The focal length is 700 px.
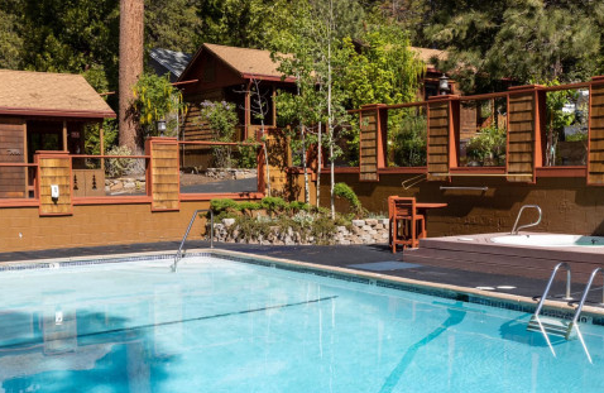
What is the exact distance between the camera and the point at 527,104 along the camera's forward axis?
11.5m

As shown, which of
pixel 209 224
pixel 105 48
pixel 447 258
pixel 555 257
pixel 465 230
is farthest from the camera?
pixel 105 48

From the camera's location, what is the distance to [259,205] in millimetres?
15131

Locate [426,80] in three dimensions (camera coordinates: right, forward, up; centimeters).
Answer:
(447, 2514, 415)

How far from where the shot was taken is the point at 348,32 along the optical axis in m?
27.7

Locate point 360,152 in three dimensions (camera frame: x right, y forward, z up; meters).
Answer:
(1.28, 15.22, 0.95)

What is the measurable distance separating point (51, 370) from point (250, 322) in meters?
2.40

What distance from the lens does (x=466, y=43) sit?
67.1ft

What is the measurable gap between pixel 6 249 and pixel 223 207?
421 centimetres

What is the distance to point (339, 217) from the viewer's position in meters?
14.4

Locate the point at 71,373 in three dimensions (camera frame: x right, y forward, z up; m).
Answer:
(-2.02, 6.13, -1.56)

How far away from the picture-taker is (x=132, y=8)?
2277 centimetres

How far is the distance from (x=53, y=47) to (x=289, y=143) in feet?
54.2

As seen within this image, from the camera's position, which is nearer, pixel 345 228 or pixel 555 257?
pixel 555 257

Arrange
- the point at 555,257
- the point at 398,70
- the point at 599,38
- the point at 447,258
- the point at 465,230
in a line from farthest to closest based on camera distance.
the point at 398,70
the point at 599,38
the point at 465,230
the point at 447,258
the point at 555,257

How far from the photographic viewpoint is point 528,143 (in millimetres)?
11429

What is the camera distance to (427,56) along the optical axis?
25658 mm

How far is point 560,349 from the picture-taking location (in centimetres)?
637

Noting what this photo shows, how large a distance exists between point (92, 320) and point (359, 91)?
44.4 ft

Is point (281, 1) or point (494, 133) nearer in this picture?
point (494, 133)

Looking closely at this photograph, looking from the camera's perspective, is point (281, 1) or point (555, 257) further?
point (281, 1)

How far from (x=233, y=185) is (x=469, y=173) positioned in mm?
8850

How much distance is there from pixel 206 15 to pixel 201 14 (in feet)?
1.30
